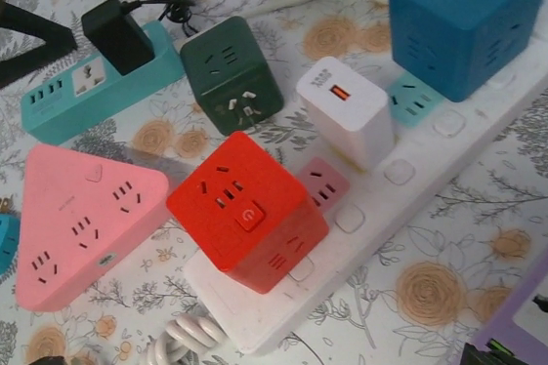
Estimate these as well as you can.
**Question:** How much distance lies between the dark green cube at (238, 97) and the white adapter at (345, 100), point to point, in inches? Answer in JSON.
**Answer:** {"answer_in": 4.1}

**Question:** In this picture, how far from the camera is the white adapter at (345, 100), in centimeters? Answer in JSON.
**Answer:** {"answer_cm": 22.5}

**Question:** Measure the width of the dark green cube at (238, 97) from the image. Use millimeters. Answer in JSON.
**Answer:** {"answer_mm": 55}

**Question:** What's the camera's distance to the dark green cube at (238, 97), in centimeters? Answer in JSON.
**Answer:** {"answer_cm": 30.4}

